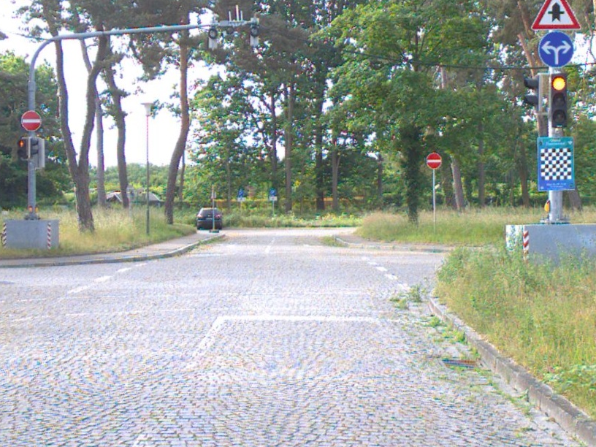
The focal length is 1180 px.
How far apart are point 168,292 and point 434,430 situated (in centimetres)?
1349

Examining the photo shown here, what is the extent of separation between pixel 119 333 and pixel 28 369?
9.86ft

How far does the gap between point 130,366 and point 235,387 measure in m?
1.73

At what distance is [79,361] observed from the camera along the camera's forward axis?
39.3ft

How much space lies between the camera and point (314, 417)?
8554 millimetres

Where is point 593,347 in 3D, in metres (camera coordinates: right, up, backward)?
(2.63, -1.05, -10.44)

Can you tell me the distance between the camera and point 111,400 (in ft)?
30.6

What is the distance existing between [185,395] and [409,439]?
2.25 m

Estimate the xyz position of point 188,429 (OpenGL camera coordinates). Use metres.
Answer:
(-0.75, -1.34, -8.10)

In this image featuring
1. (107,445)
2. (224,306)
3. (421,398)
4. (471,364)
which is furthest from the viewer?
(224,306)

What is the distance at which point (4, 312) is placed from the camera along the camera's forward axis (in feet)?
61.8

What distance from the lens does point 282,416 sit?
861cm

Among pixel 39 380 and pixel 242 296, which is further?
pixel 242 296

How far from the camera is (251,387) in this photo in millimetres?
9976

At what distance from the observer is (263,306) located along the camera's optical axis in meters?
17.9

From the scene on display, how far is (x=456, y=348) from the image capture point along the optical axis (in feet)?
44.4

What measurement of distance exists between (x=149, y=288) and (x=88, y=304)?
2.95 m

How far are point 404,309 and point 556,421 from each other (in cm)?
895

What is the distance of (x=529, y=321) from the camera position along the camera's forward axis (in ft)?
43.0

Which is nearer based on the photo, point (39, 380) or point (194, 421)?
point (194, 421)

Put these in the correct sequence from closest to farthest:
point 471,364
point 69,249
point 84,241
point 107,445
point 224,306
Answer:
1. point 107,445
2. point 471,364
3. point 224,306
4. point 69,249
5. point 84,241

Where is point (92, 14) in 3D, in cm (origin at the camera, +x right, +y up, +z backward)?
(-671, 650, -3871)
